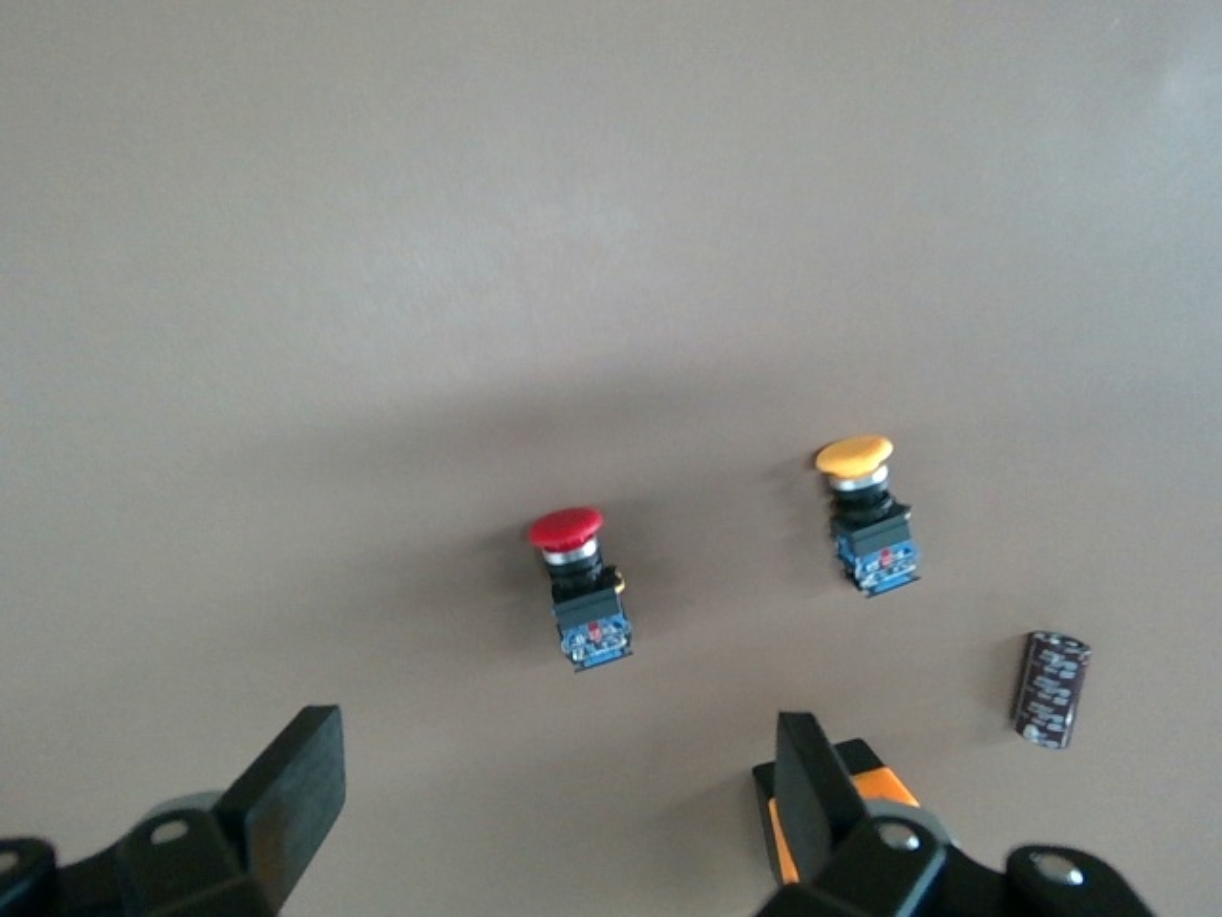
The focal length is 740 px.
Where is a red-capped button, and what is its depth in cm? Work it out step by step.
Position in the image: (566, 530)
Opposite edges: (531, 541), (602, 518)
Apparent size = √((602 − 531)² + (541 − 518)²) = 75 px
Actual size ≈ 3.8 cm
Distance = focal length × actual size / apparent size = 740 × 3.8 / 75 = 37.5 cm
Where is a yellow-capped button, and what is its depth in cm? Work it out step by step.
Position in the image: (850, 459)
Opposite edges: (816, 457), (886, 457)
Apparent size = 886 − 816 = 70 px
Actual size ≈ 3.6 cm
Distance = focal length × actual size / apparent size = 740 × 3.6 / 70 = 38.1 cm
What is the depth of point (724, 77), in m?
0.364
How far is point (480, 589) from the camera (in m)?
0.397
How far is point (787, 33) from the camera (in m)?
0.364
